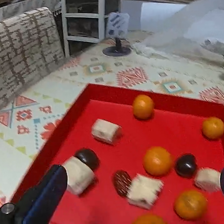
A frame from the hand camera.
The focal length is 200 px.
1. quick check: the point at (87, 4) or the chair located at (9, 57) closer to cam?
The chair located at (9, 57), by the look of it.
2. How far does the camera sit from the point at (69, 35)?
The camera is 158.6 centimetres from the point at (69, 35).
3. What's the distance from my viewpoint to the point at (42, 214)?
The point at (42, 214) sits about 8.0 centimetres away.
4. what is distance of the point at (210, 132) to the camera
I'd estimate 25.3 centimetres.
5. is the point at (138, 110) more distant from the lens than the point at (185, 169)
yes
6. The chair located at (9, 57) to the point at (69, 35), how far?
My estimate is 115.2 centimetres.
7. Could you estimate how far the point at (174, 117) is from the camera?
Depth: 30.9 centimetres.
